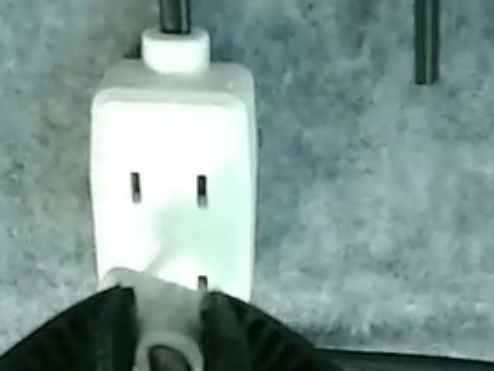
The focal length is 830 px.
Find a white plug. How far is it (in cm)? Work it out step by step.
Position in the image: (171, 111)
Endpoints: (90, 164), (256, 164)
Size in pixels = 256 - 90 = 166 px
True size: about 2.9 cm
Distance = focal length * true size / size in pixels = 830 * 2.9 / 166 = 14.5 cm
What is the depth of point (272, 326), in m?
0.120
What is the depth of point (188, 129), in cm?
14.2
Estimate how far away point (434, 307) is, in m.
0.176
